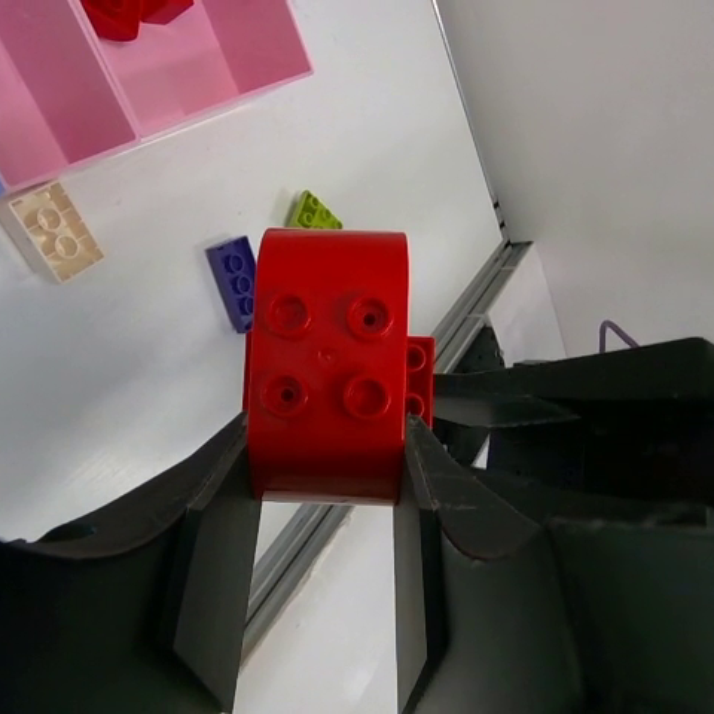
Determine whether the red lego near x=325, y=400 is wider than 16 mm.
Yes
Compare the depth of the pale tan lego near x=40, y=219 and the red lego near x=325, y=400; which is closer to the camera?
The red lego
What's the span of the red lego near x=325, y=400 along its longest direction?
58 mm
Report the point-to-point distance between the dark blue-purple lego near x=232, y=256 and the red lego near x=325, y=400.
308 mm
